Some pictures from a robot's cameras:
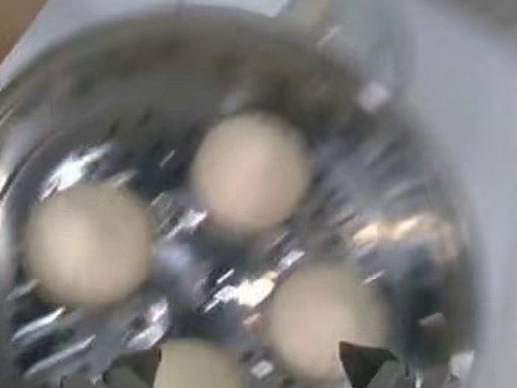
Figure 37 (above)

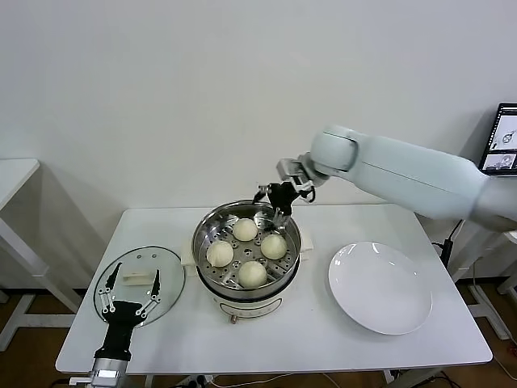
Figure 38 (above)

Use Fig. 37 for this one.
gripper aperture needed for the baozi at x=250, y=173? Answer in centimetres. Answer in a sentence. Edge to edge, the baozi at x=250, y=173 spans 7.7 cm.
